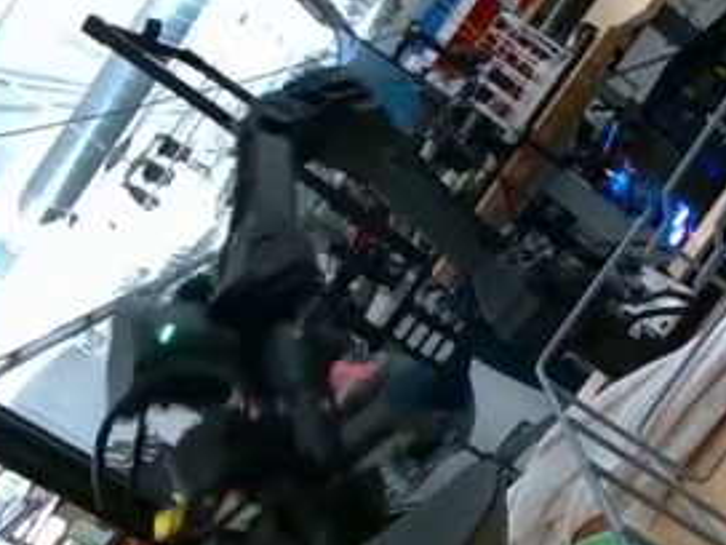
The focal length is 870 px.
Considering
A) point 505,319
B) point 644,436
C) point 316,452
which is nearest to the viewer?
point 316,452

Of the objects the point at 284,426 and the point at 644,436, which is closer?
the point at 284,426

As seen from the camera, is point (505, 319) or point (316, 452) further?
point (505, 319)

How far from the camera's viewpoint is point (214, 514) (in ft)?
1.688

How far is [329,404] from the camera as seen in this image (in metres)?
0.519

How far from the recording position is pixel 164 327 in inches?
21.24

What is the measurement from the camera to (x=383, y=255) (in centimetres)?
283.3

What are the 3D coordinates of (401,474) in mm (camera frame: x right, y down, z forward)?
(23, 117, 503)

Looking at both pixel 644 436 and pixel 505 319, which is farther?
pixel 505 319

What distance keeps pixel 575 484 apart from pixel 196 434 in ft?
1.031

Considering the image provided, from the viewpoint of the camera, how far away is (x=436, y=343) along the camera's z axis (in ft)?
8.965

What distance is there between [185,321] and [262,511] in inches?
4.81

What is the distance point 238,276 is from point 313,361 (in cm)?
7.4

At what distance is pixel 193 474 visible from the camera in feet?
1.652

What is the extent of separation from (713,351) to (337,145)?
14.86 inches

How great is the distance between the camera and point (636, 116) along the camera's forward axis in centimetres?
323.6

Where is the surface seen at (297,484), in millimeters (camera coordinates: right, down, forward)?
(-35, 119, 496)

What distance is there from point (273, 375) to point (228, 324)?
0.046 metres

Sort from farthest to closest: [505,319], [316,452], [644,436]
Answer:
[505,319] > [644,436] > [316,452]

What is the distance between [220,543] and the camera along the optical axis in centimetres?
52.3

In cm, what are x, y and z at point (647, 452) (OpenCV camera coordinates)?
(20.7, 13.2, 60.4)

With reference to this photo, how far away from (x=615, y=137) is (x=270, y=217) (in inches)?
111.76

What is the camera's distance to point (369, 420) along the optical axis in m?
0.498
